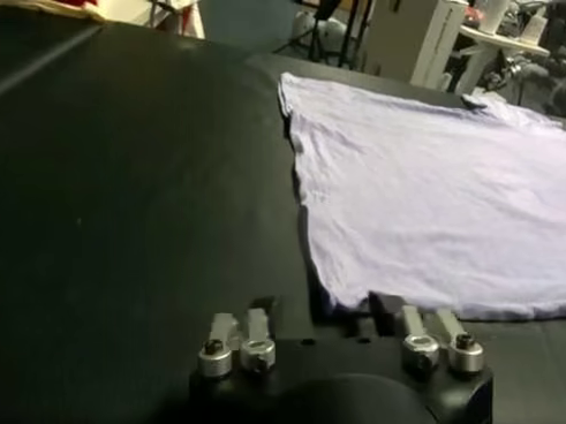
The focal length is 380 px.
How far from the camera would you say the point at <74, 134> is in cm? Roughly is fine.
34 cm
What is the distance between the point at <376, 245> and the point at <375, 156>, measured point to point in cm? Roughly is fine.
15 cm
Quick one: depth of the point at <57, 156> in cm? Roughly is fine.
32 cm
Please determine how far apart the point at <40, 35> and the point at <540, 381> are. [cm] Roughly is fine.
64 cm
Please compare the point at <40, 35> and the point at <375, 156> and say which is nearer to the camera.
the point at <375, 156>
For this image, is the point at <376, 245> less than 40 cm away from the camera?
yes
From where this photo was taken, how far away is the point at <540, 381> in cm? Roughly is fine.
22 cm
